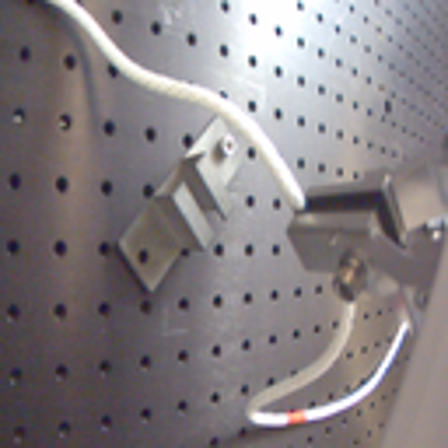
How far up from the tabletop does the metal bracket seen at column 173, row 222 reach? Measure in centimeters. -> about 2.8 cm
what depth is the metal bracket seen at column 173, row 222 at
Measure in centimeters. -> about 19.7 cm
